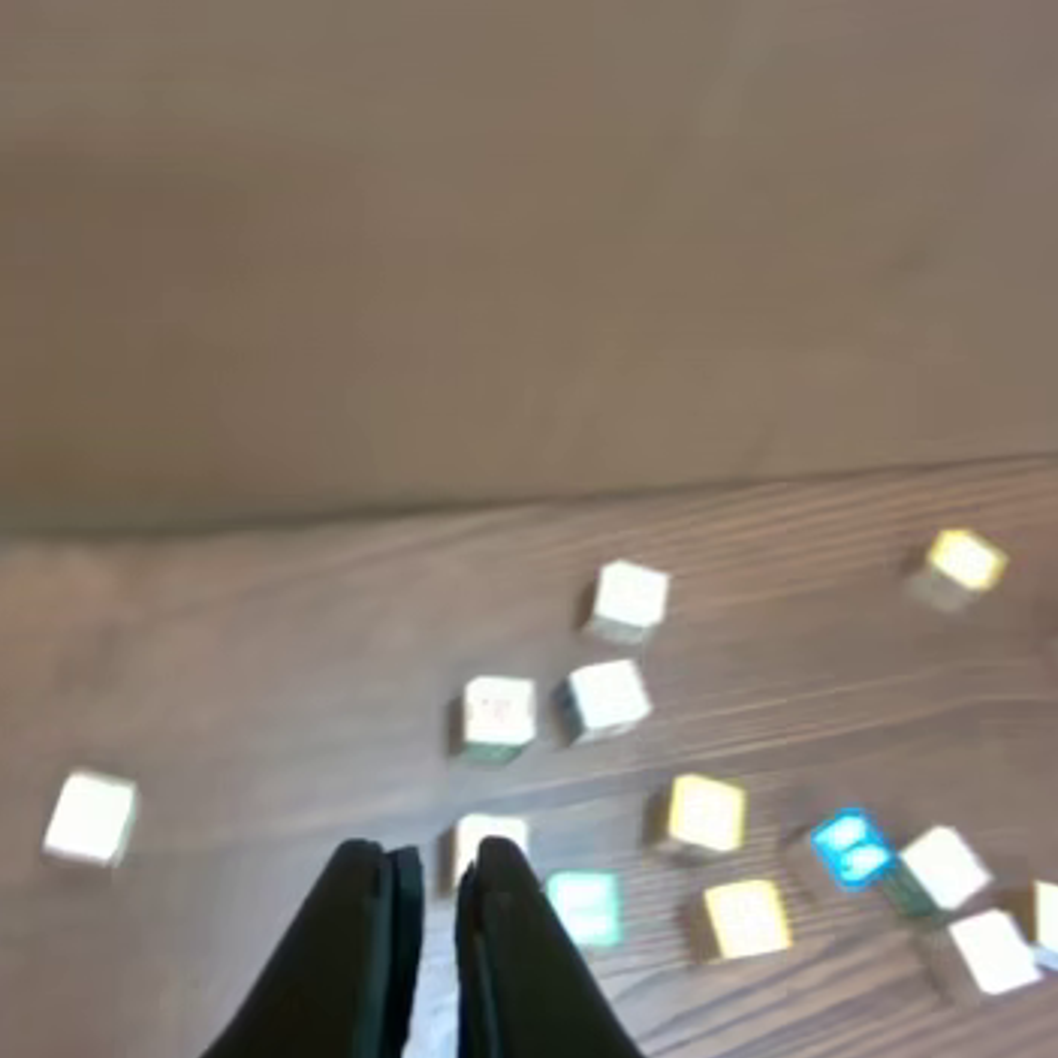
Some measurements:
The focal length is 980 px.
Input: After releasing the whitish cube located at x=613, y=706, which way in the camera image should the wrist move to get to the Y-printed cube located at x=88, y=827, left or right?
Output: left
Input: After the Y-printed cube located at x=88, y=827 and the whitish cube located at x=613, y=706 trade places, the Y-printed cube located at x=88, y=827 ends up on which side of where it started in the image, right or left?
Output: right
